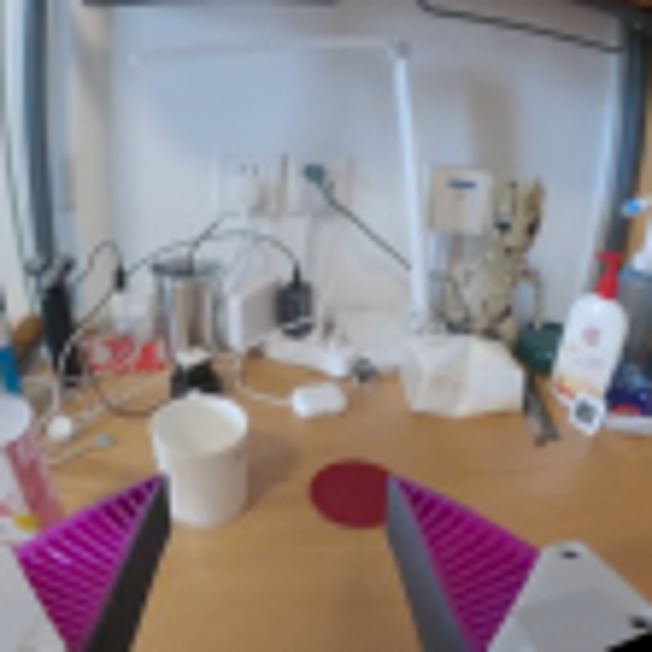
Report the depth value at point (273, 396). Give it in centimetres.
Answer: 57.6
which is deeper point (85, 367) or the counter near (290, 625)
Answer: point (85, 367)
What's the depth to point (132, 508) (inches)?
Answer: 5.1
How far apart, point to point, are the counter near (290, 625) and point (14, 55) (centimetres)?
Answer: 73.4
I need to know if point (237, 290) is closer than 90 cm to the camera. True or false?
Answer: True
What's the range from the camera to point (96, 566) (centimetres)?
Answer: 9.9
